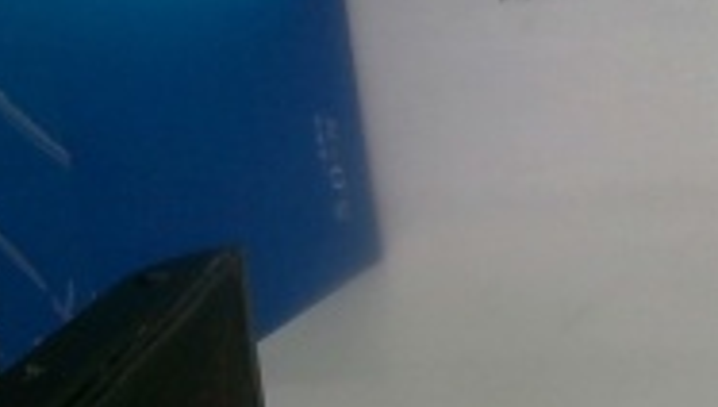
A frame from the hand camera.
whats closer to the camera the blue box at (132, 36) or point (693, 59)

the blue box at (132, 36)

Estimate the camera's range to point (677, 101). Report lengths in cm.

24.6cm

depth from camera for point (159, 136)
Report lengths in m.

0.177m

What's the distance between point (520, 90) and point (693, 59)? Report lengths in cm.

5.5cm

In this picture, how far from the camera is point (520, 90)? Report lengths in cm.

26.3cm

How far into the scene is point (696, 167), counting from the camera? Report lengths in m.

0.247m

